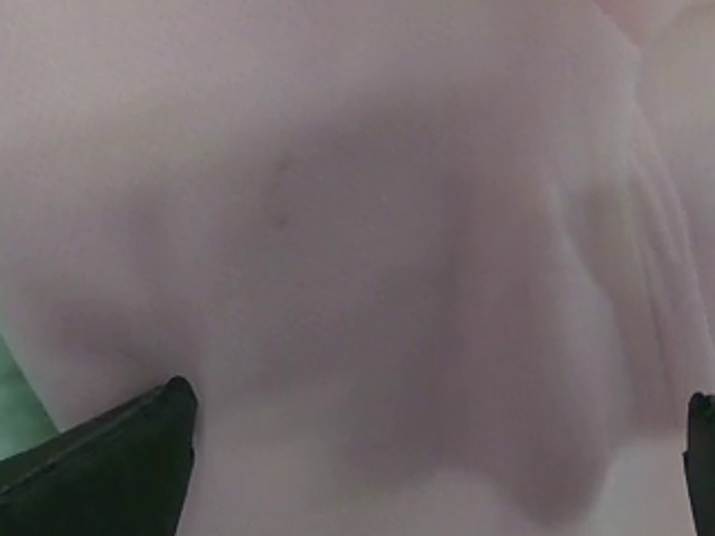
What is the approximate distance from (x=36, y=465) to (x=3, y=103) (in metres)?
0.06

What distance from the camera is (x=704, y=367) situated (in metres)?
0.17

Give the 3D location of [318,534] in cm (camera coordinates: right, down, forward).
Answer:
(-0.7, 5.1, 16.6)

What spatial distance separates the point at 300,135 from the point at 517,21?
4.4cm

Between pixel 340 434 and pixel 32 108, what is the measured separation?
7.5 cm

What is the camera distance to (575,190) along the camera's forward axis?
162 millimetres

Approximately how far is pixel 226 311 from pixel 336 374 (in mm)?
23

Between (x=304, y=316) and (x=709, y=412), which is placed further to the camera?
(x=304, y=316)

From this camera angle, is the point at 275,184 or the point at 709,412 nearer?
the point at 709,412

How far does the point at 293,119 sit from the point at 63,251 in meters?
0.04

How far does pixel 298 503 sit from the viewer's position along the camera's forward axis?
0.16 meters

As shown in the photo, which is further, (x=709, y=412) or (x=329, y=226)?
(x=329, y=226)

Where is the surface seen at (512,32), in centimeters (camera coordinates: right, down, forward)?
(2.8, -4.2, 15.5)

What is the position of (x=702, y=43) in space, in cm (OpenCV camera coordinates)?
(6.6, -4.3, 16.2)

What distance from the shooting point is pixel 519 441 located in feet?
0.56

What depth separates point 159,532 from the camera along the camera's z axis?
5.42 inches

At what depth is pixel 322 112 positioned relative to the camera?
151 millimetres

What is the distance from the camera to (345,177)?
154 mm

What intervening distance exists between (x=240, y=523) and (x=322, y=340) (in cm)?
3.8

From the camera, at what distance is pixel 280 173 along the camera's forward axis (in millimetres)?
152

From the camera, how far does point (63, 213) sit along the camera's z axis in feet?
0.48
